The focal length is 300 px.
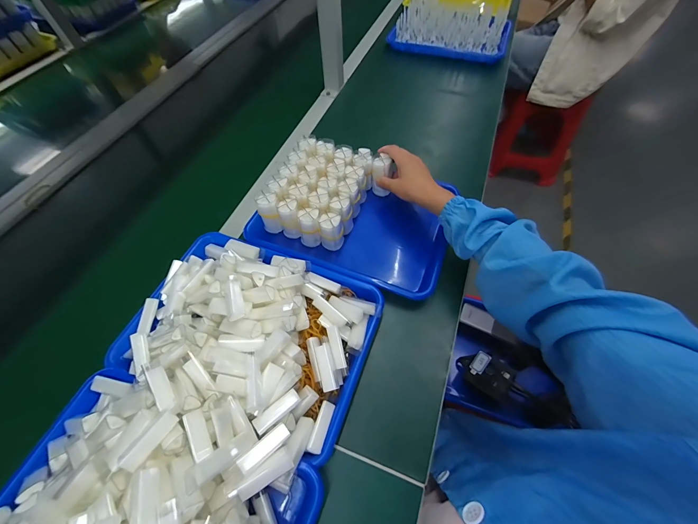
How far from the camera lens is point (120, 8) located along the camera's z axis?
1123mm

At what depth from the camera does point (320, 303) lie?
1.389 ft

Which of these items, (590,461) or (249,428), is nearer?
(590,461)

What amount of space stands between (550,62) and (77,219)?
6.300 ft

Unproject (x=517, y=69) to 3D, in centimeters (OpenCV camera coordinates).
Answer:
(76.2, -87.2, 134.3)

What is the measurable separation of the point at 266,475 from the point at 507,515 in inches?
8.53

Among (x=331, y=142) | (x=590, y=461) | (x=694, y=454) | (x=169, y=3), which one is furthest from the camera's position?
(x=169, y=3)

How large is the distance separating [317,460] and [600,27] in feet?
5.653

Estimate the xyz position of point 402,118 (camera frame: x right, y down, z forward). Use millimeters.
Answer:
(169, -452, 934)

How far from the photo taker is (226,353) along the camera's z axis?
1.188 ft

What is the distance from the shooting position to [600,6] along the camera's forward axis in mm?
1151

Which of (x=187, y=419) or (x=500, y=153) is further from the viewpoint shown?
(x=500, y=153)

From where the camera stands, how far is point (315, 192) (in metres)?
0.492

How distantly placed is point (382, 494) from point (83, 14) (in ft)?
5.307

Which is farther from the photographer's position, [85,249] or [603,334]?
[85,249]

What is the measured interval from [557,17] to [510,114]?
1.396 feet

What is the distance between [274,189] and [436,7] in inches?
35.82

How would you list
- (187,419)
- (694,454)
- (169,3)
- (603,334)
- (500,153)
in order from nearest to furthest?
(694,454) < (603,334) < (187,419) < (169,3) < (500,153)

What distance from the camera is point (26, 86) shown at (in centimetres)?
96.9

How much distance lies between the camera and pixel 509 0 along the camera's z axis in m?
1.026

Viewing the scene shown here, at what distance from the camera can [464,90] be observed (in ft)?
2.682

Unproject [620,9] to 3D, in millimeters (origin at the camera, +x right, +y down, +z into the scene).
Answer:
(977, -907, 1068)

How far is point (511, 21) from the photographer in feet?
2.983
